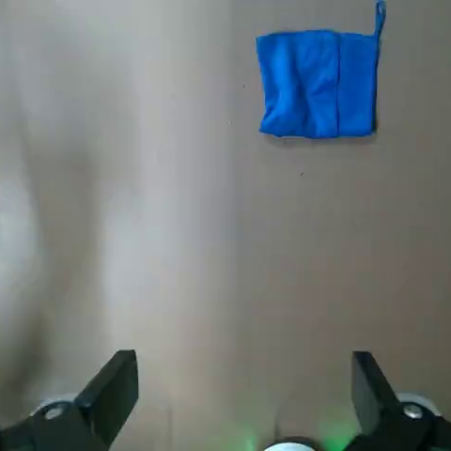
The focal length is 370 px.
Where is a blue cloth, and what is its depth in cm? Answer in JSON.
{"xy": [318, 72], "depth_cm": 52.7}
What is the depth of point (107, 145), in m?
0.567
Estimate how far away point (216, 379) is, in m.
0.663
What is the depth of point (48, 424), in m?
0.092
